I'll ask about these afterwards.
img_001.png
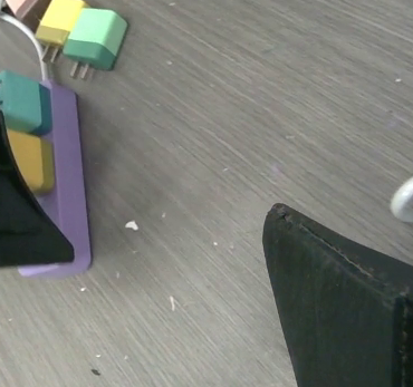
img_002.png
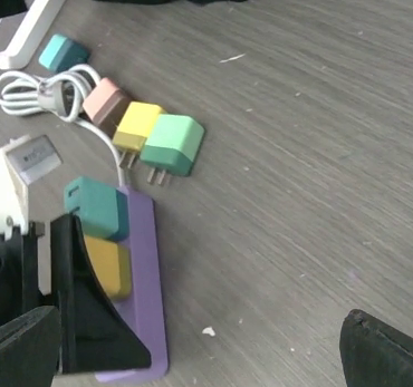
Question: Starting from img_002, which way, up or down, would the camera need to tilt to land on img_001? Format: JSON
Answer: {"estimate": "down"}

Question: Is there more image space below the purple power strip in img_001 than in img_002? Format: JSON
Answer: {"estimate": "yes"}

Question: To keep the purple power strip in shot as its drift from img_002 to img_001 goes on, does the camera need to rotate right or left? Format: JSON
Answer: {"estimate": "left"}

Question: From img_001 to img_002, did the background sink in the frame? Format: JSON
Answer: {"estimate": "yes"}

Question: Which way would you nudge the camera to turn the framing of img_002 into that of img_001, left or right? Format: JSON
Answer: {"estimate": "right"}

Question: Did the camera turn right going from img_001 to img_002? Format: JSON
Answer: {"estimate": "no"}

